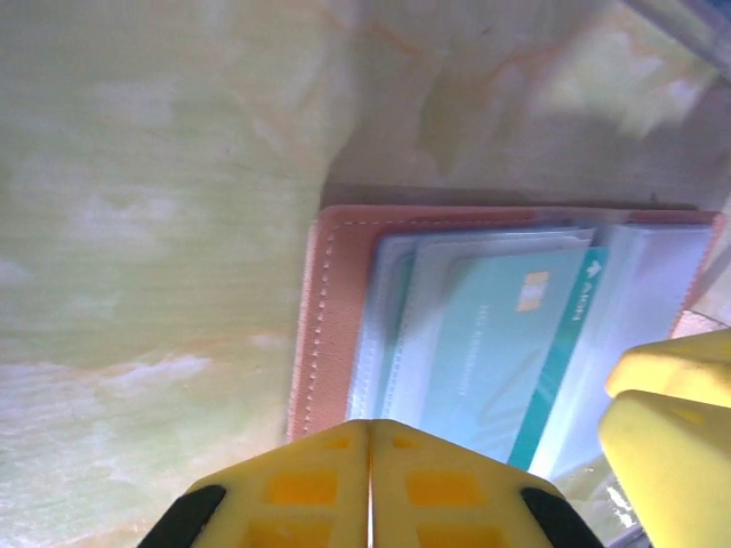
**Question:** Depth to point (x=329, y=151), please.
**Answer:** 8.3 cm

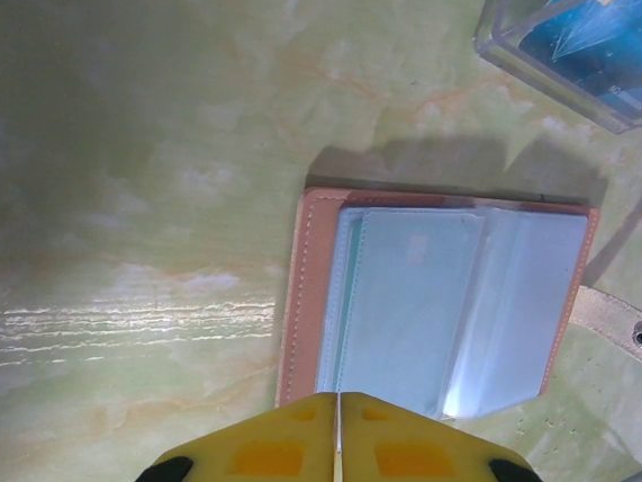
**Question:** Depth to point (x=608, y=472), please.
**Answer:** 33.4 cm

